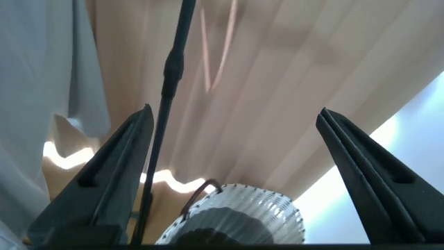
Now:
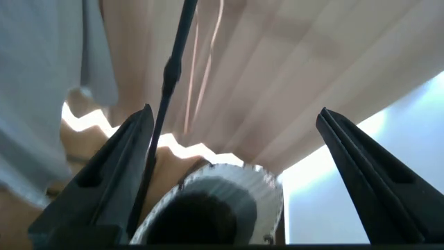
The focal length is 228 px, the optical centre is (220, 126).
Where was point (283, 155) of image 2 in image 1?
[291, 183]
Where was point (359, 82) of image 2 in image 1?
[364, 88]
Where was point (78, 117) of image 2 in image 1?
[64, 156]
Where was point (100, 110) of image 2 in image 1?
[89, 149]
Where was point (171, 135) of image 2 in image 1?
[168, 171]
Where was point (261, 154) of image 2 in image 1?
[267, 183]
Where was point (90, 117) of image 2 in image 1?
[78, 156]
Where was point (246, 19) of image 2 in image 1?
[244, 29]
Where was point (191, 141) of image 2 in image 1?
[190, 175]
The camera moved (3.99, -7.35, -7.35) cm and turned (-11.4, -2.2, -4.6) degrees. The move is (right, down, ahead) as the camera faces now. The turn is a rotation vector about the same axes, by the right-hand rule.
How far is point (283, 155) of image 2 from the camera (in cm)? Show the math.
In image 1: (291, 183)
Lens distortion: small
Corrected for the turn = (291, 183) rotated by (11.4, 2.2, 4.6) degrees = (295, 143)
Shift in x = 295 - 283 = 12 px
Pixels from centre = 295 - 220 = 75 px
Depth = (focal length * move right - pixels from centre * move ahead) / shift = (228 * 3.99 - 75 * (-7.35)) / 12 = (909.72 - (-551.25)) / 12 = 1460.97 / 12 = 121.7 cm
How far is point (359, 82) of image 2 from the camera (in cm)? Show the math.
In image 1: (364, 88)
Lens distortion: small
Corrected for the turn = (364, 88) rotated by (11.4, 2.2, 4.6) degrees = (389, 51)
Shift in y = 51 - 82 = -31 px
Pixels from centre = 51 - 126 = -75 px
Depth = (focal length * move down - pixels from centre * move ahead) / shift = (228 * (-7.35) - (-75) * (-7.35)) / (-31) = (-1675.8 - 551.25) / (-31) = -2227.05 / (-31) = 71.8 cm
